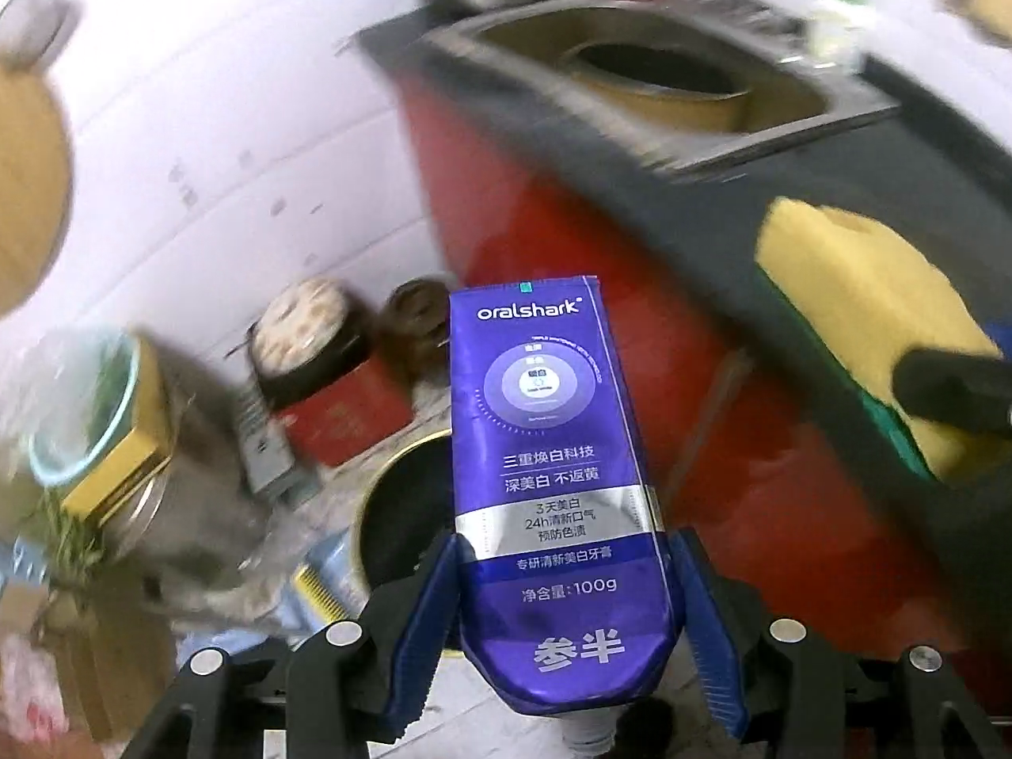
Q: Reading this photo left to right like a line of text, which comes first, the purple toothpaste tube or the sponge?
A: The purple toothpaste tube
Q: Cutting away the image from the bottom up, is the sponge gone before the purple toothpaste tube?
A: No
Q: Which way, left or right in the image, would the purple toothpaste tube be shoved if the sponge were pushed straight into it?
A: Left
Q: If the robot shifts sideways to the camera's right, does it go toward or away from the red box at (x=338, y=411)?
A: Away from
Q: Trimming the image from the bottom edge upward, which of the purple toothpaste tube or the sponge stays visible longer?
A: The sponge
